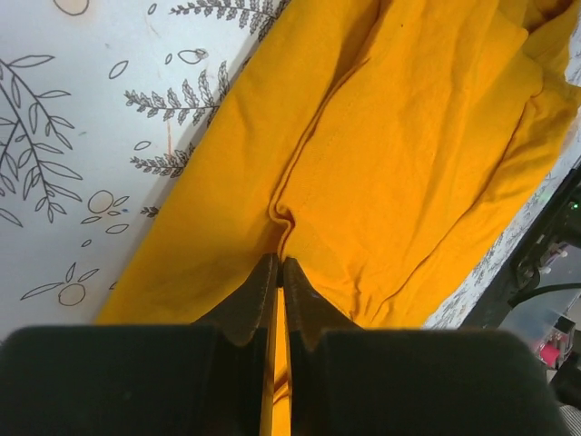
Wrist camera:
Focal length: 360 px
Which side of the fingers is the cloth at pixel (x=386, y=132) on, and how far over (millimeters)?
49 mm right.
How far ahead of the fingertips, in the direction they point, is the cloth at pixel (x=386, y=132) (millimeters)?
Roughly 57 mm ahead of the tips.
